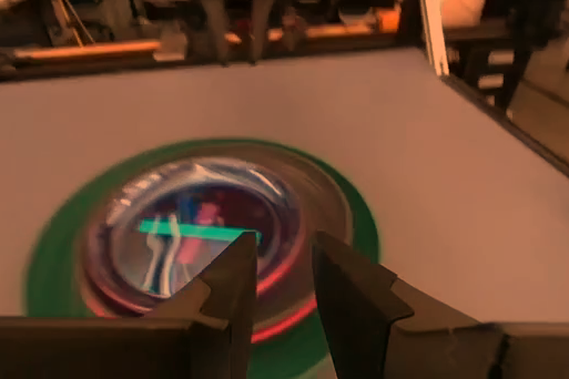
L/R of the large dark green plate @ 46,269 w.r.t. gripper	Left.
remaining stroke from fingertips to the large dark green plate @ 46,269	0.118 m.
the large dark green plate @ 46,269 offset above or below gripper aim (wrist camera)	Down by 0.087 m.
